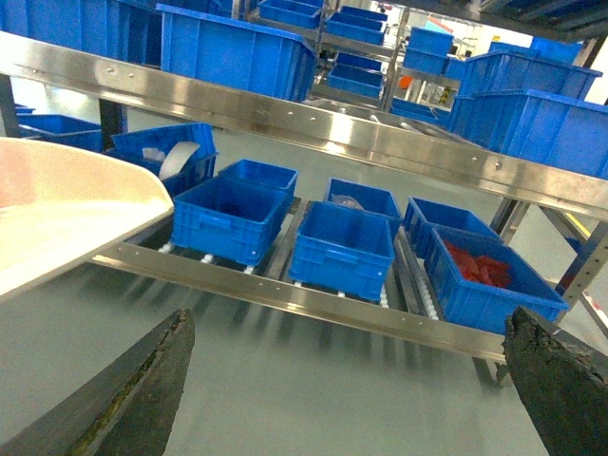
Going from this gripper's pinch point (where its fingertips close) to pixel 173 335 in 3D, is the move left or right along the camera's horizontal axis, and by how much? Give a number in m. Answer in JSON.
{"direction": "left", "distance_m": 0.040}

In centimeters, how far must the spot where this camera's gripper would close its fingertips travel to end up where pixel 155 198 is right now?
25.9

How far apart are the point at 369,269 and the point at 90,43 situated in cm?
97.1

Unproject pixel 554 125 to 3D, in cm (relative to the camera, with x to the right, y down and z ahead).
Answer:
(58.4, -26.0, 90.1)

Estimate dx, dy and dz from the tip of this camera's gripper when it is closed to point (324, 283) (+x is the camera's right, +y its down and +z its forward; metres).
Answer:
(0.038, 0.137, 1.134)

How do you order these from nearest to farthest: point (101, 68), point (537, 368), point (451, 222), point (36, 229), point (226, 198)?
point (537, 368) < point (36, 229) < point (101, 68) < point (226, 198) < point (451, 222)

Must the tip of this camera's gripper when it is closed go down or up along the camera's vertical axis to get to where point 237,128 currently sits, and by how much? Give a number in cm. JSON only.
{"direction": "up", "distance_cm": 29.0}

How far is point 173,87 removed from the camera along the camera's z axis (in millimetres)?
928

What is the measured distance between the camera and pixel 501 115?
3.307 ft

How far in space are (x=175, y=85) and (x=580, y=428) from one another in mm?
1016

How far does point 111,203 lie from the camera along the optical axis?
30.9cm

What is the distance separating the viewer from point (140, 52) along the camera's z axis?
102.3cm

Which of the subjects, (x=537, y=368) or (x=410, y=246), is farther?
(x=410, y=246)

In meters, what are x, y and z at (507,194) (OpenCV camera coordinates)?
(0.498, -0.101, 0.950)

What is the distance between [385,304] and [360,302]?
12.0 centimetres

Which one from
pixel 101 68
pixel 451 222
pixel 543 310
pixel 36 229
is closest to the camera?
pixel 36 229

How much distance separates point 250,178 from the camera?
199.8 centimetres

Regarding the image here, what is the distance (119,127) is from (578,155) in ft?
5.92

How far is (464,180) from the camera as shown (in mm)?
950

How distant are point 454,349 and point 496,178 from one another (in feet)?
1.88

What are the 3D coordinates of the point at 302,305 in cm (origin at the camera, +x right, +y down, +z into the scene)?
(-2.3, 22.4, 119.8)

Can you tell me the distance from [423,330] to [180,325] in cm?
119.9

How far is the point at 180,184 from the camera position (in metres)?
1.53

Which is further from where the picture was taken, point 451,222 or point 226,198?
point 451,222

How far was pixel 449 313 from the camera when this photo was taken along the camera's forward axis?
1202 millimetres

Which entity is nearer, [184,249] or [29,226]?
[29,226]

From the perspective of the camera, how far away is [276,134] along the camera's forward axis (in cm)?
94.9
